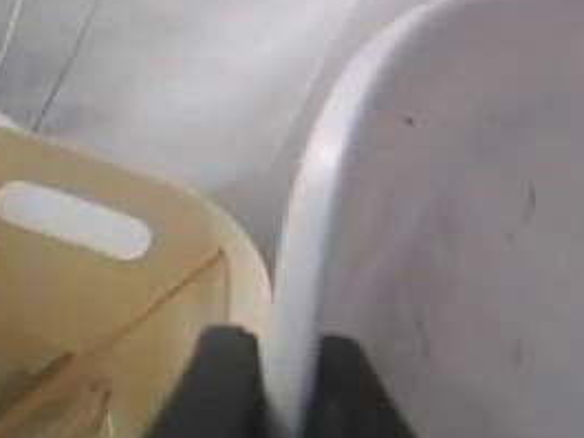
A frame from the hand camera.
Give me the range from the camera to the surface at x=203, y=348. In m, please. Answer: Roughly 0.113 meters from the viewpoint.
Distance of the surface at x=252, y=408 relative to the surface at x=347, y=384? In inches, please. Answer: approx 0.4 inches
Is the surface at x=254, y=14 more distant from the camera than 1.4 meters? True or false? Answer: false
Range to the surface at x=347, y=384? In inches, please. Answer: It's about 4.1 inches away.
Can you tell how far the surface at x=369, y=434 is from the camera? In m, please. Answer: Estimated at 0.095 meters.
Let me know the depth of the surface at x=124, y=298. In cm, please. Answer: Looks like 55.4 centimeters.
